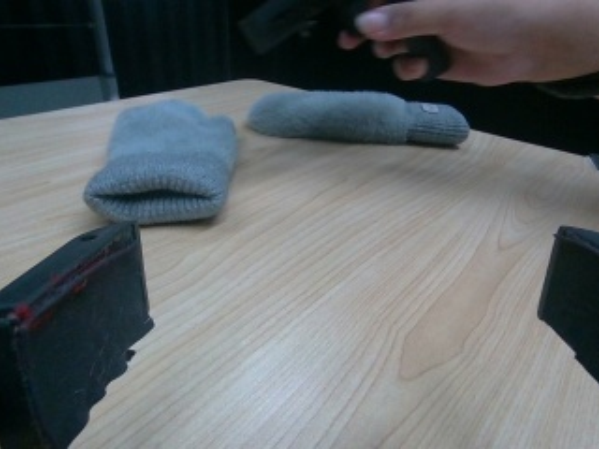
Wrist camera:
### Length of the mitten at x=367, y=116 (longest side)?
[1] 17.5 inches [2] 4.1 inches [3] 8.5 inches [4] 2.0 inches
[3] 8.5 inches

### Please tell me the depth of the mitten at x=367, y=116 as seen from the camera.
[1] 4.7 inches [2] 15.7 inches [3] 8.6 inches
[2] 15.7 inches

